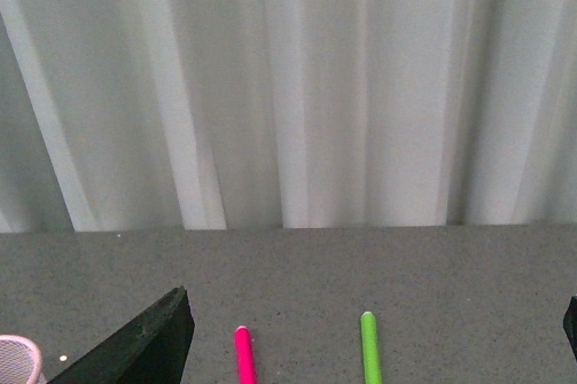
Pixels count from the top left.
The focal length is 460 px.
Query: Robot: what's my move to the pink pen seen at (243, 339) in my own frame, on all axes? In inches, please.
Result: Left: 3.9 inches; down: 10.9 inches; forward: 9.8 inches
